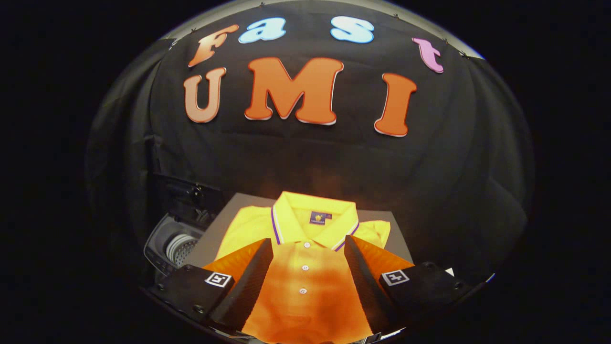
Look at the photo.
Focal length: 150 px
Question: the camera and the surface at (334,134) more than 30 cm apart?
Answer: Yes.

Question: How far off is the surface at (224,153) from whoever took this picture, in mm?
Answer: 764 mm.

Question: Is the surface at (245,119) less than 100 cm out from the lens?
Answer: Yes.

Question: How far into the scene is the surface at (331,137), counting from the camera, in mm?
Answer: 693 mm.

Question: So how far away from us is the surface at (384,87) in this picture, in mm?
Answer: 544 mm.

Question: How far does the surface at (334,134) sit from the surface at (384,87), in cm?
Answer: 37.8 cm.

